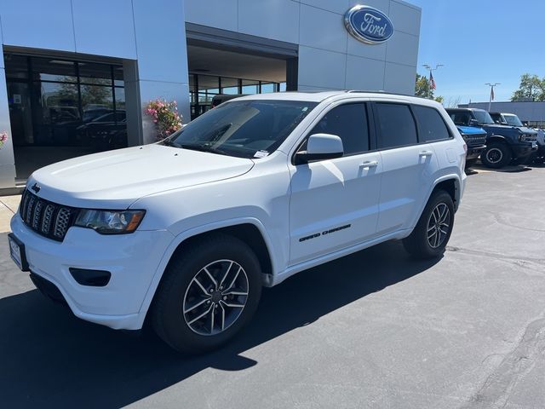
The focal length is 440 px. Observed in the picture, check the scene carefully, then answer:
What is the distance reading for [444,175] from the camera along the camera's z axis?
16.6 feet

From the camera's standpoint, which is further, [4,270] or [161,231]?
[4,270]

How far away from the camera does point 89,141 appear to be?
1683 cm

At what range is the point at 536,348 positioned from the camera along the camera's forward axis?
3.32 meters

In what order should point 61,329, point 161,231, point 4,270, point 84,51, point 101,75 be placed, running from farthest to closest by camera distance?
point 101,75
point 84,51
point 4,270
point 61,329
point 161,231

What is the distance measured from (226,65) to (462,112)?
10.0 m

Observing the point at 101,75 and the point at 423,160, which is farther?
the point at 101,75

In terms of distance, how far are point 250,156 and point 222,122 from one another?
2.95ft

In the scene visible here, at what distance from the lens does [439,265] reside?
5.13 meters

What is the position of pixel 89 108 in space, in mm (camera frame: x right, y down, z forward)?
(-7068, -3707, 16875)

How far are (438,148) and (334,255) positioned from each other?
204 centimetres

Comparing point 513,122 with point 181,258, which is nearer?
point 181,258

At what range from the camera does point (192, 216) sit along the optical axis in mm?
2795

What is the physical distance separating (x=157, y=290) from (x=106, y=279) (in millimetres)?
348

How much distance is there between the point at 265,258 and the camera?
3.40 metres

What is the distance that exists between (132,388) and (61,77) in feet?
53.3

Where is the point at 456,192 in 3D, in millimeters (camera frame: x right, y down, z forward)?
(2271, -152, 5371)

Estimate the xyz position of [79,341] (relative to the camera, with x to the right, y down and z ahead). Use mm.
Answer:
(-1467, 1039, 3316)

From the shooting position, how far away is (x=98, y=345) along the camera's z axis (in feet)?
10.7

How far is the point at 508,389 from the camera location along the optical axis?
2.81m

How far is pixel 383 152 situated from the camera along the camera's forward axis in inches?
168

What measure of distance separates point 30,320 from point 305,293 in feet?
7.95

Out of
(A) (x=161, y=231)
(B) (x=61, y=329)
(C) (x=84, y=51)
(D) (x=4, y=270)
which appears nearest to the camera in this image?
(A) (x=161, y=231)
